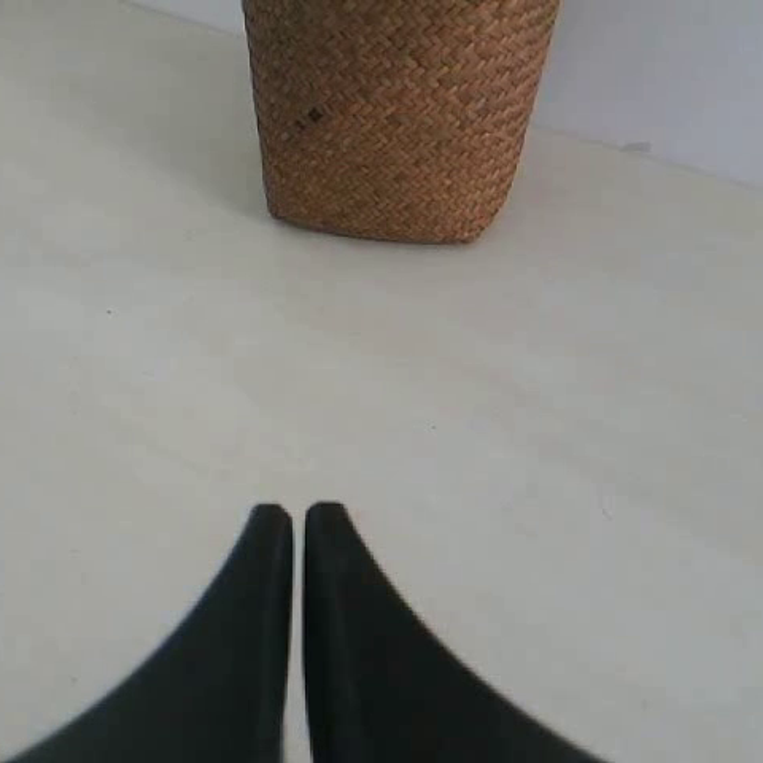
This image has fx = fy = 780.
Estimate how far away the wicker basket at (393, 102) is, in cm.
53.8
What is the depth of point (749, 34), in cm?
54.6
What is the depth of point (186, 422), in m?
0.47
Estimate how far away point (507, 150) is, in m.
0.54
